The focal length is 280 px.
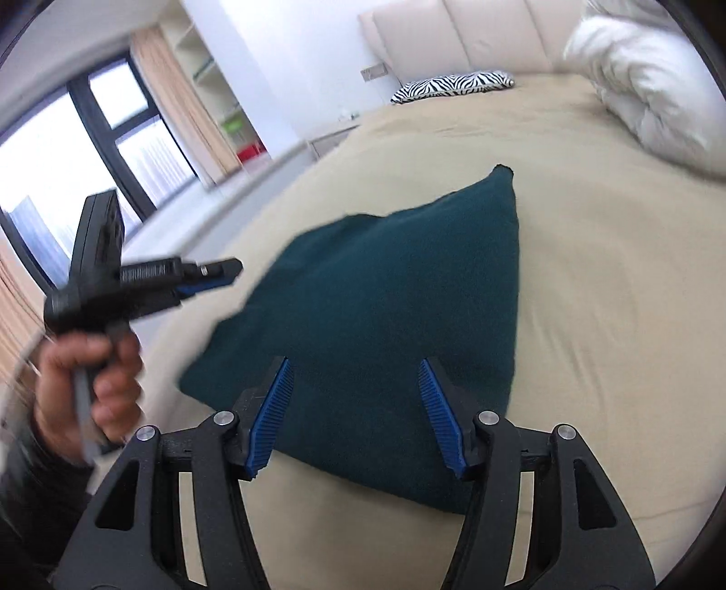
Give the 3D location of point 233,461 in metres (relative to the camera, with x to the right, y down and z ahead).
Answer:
(-0.033, 0.043, 0.062)

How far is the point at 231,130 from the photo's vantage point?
215.0 centimetres

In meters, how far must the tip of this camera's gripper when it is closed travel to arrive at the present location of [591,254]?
0.275

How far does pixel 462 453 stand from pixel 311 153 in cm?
203.4

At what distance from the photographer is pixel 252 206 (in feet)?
4.472

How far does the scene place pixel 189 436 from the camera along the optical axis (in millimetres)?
68

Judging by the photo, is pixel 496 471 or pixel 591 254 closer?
pixel 496 471

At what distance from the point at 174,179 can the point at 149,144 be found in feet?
1.547

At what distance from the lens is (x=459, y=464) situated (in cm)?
6.4

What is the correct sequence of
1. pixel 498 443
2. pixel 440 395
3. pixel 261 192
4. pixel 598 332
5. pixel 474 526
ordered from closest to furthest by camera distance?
pixel 474 526, pixel 498 443, pixel 440 395, pixel 598 332, pixel 261 192

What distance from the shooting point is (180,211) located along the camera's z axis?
2.113 meters

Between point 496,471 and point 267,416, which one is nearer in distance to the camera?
point 496,471

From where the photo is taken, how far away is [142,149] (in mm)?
1726

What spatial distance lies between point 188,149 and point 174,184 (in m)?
0.360

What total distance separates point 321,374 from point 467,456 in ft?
0.564

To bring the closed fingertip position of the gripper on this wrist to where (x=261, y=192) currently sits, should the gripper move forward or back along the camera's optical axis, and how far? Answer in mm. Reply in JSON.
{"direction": "forward", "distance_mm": 1280}

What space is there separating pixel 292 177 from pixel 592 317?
5.714ft

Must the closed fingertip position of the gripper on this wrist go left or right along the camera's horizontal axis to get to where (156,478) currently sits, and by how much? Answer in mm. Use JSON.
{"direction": "left", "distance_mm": 55}

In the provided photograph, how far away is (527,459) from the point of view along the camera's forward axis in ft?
0.201

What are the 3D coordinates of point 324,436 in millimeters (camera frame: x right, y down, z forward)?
(-23, 98, 186)

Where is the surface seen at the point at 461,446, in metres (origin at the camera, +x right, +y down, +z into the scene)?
(0.030, 0.041, 0.069)

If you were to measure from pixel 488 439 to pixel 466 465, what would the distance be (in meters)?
0.011

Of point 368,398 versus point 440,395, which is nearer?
point 440,395

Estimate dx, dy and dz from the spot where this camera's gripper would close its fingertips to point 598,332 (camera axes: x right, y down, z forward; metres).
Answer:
(0.195, -0.010, 0.036)

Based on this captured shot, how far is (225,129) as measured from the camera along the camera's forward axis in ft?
6.934

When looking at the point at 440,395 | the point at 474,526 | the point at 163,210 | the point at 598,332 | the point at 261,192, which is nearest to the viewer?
the point at 474,526

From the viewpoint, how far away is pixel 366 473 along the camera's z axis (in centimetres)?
15.6
